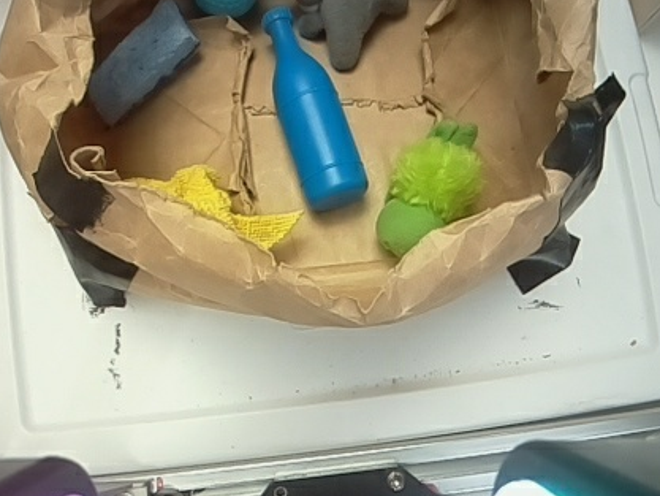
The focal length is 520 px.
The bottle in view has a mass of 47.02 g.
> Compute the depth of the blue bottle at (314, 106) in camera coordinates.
27cm
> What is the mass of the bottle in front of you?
The bottle has a mass of 47.02 g.
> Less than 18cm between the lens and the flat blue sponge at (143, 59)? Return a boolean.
false
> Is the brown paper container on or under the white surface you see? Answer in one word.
On
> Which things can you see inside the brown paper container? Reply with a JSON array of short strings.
["blue bottle", "fuzzy green toy", "yellow cloth", "blue-grey block", "grey toy", "rounded blue object"]
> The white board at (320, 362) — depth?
28cm
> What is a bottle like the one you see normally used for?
Holding liquids
